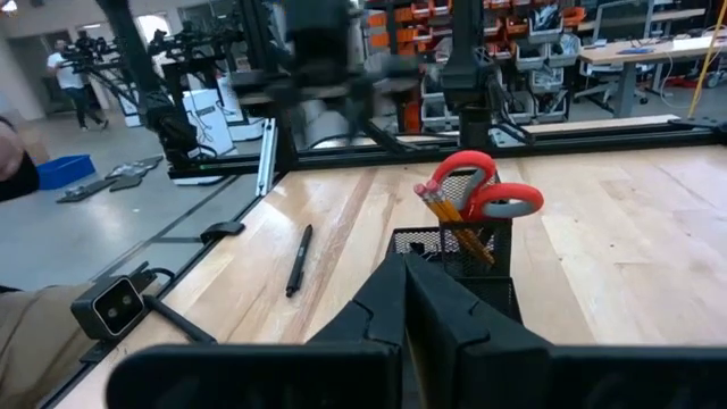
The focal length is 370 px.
[request] I'm trying to figure out how much farther back the spot at pixel (418, 173) is than the spot at pixel (369, 107). Any idea, in inches? Tell me briefly.
[reply] Around 10.5 in, I think.
[request] How far from the camera would you say the spot at pixel (228, 142) is, in inches? Tell me briefly.
[reply] 141.5 in or so.
[request] How far from the camera would you say the spot at pixel (131, 210) is, in inches? Answer in a sentence.
[reply] That's 115.6 in.
[request] Depth difference? the spot at pixel (521, 83) vs. the spot at pixel (277, 235). I need it in inches. Tell me briefly.
[reply] By about 61.5 in.
[request] How far away from the viewer does the spot at pixel (209, 299) sit, in inches? Tell me briefly.
[reply] Around 15.3 in.
[request] distance from the spot at pixel (277, 235) to the spot at pixel (228, 142), in inches? Tell me briefly.
[reply] 133.7 in
